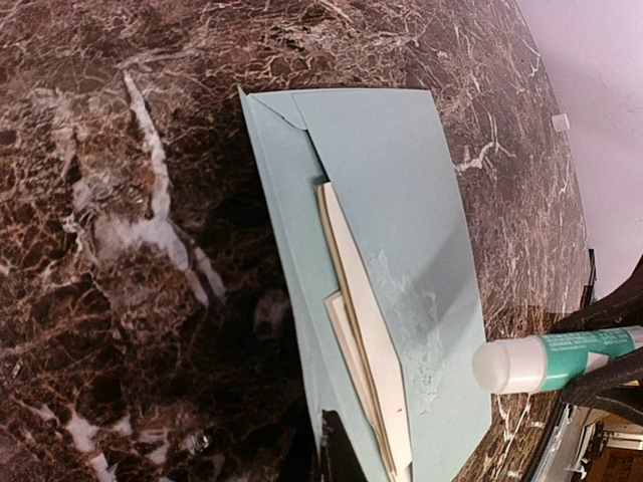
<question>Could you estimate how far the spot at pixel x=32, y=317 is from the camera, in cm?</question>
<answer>6.2</answer>
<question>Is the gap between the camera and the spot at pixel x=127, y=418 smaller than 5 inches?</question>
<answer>Yep</answer>
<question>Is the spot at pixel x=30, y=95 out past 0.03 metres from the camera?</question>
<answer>Yep</answer>
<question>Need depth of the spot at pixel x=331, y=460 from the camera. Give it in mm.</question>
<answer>66</answer>
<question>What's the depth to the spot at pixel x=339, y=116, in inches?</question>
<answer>4.9</answer>
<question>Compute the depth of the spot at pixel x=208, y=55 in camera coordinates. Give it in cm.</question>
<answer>9.5</answer>
